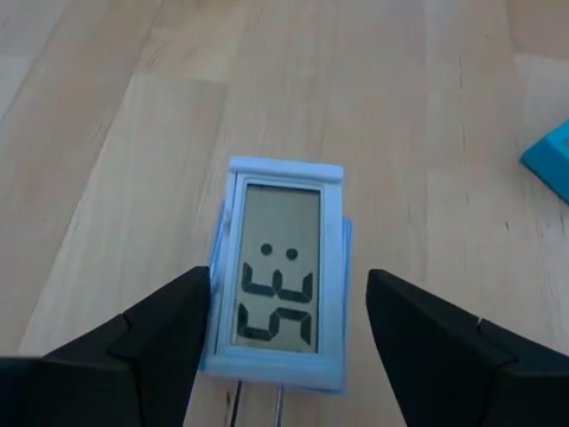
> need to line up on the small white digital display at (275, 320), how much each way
Jog 0.4 cm left and 0.3 cm down.
